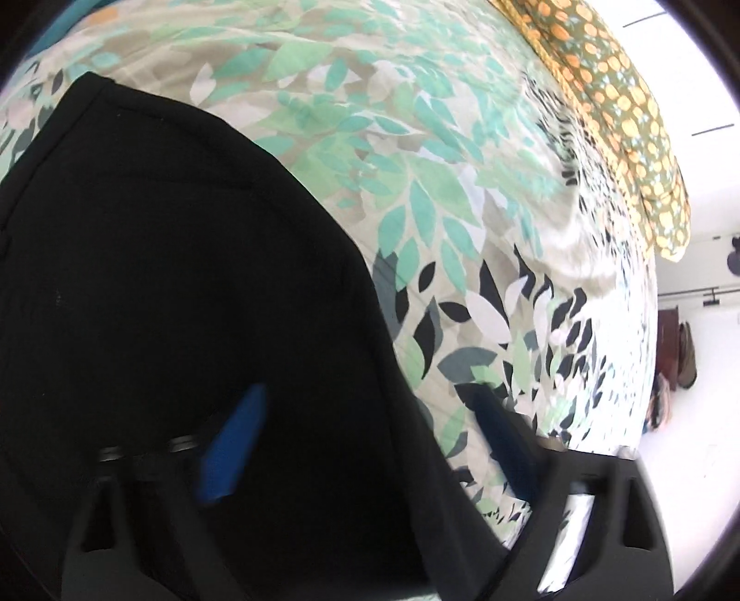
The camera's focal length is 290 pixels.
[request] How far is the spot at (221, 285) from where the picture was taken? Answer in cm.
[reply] The depth is 11.8cm.
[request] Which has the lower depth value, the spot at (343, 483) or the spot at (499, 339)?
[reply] I'd say the spot at (343, 483).
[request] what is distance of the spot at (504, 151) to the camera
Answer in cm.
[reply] About 23.1cm.
